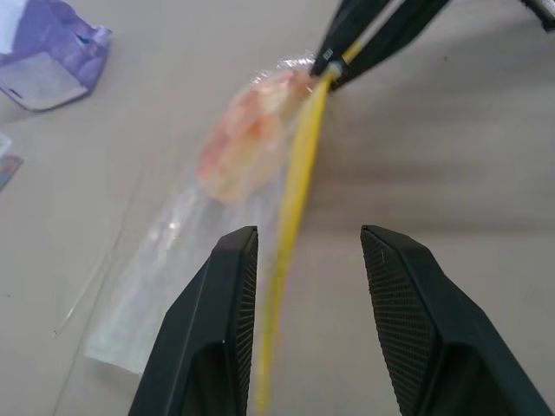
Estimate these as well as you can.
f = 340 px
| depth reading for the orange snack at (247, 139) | 0.209 metres. |
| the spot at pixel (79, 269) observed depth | 0.248 metres. |
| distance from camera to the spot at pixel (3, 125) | 0.397 metres. |
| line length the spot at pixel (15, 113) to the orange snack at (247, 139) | 0.363 metres. |
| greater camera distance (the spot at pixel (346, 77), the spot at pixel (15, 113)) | The spot at pixel (15, 113). |
